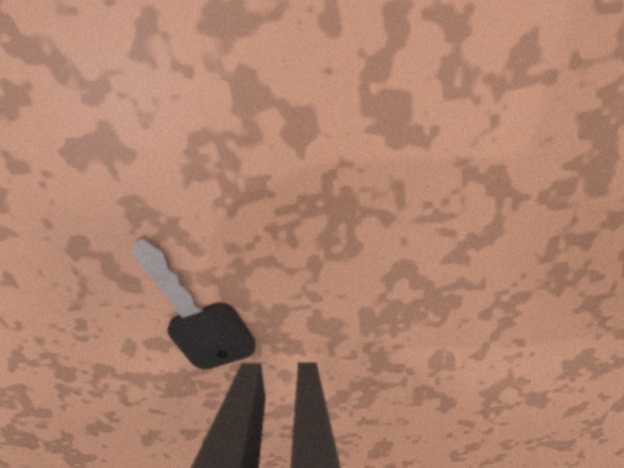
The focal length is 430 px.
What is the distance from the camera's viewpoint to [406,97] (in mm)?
111

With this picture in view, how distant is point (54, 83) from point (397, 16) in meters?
0.083

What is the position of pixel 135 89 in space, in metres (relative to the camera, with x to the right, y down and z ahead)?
(-0.043, -0.035, 0.109)

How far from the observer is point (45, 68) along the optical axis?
0.107 m

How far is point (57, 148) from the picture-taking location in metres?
0.116

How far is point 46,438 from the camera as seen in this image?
0.179m

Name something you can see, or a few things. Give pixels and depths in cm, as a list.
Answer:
- key (195, 319): 14.3 cm

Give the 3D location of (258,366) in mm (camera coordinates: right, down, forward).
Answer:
(-14, 36, 114)

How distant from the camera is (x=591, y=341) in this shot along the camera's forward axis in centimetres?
15.5

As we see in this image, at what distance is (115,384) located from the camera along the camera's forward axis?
163 mm

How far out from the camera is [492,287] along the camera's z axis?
0.142 m

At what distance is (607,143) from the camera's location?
11.7cm
